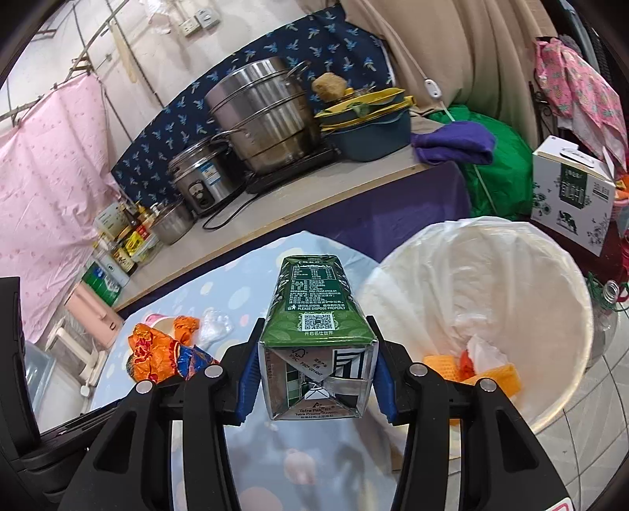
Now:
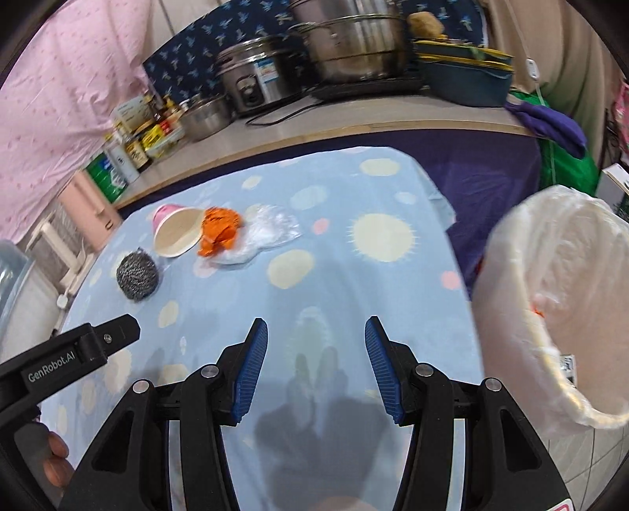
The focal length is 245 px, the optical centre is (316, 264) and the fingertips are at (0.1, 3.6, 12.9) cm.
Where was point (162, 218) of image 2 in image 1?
[149, 326]
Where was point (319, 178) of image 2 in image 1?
[249, 278]
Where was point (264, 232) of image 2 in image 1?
[211, 330]
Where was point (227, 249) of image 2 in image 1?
[188, 345]
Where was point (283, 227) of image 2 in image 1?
[222, 325]
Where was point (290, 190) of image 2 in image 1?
[230, 292]
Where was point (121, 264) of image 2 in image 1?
[129, 359]
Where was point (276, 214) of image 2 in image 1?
[217, 317]
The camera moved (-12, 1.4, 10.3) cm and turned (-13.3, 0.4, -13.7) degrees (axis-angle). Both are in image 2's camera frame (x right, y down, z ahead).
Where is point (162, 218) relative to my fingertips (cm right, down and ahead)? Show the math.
Match in image 1: (149, 326)
Lens distortion: too large to triangulate
Estimated depth ≈ 26.9 cm
Right of the camera ≈ -20.1 cm
Down from the camera ≈ -6.0 cm
Offset = (right, down, depth) - fingertips = (-20.1, -6.0, 26.9) - (0.1, 3.6, 12.9) = (-20.2, -9.6, 14.0) cm
Between the fingers? no
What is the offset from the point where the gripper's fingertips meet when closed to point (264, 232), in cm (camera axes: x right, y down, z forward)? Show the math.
Match in image 1: (211, 330)
Lens distortion: too large to triangulate
Estimated depth ≈ 24.4 cm
Right of the camera = (x - centre x) * depth / focal length = (264 - 316) * 24.4 / 245 = -5.2 cm
Down from the camera = (y - centre y) * depth / focal length = (232 - 264) * 24.4 / 245 = -3.2 cm
Offset = (right, down, depth) - fingertips = (-5.2, -3.2, 24.4) - (0.1, 3.6, 12.9) = (-5.3, -6.8, 11.5) cm
Between the fingers? no
